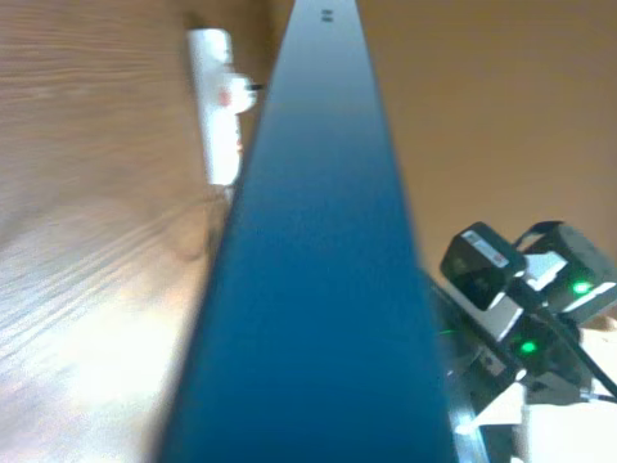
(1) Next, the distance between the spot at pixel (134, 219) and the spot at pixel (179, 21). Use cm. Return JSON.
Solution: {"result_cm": 25.4}
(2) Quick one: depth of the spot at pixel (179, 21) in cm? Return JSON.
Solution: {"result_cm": 50.9}
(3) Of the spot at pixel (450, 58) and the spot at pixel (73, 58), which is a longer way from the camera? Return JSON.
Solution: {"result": "spot at pixel (450, 58)"}
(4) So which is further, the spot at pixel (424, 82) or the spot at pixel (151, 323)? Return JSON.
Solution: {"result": "spot at pixel (424, 82)"}
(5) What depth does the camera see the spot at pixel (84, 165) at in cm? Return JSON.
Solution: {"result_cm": 36.3}
